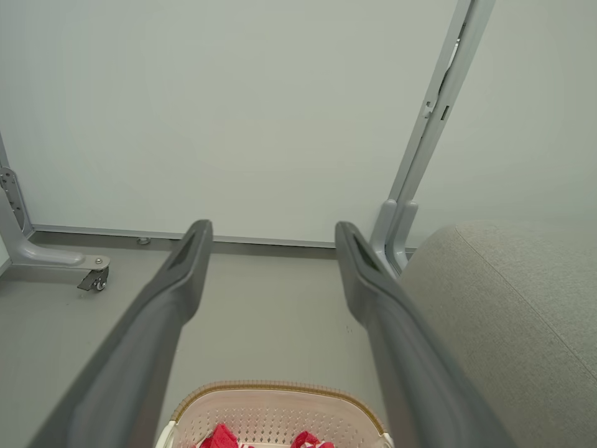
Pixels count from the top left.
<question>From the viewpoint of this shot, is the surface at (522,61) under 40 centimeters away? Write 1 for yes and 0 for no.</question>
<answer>0</answer>
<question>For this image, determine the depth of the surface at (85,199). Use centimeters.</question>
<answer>Roughly 70.1 centimeters from the viewpoint.</answer>
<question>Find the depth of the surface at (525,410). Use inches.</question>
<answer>It's 15.4 inches away.</answer>
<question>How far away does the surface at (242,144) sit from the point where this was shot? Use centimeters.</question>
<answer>Its depth is about 70.2 centimeters.</answer>
